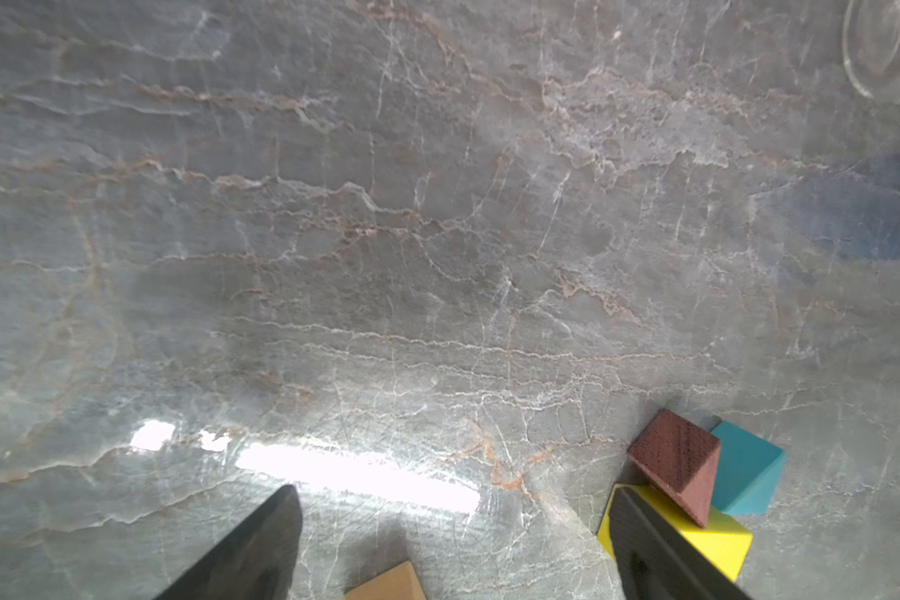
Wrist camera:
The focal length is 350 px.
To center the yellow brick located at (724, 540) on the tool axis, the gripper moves 12cm to the right and 7cm down.
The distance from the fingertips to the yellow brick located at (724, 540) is 14cm.
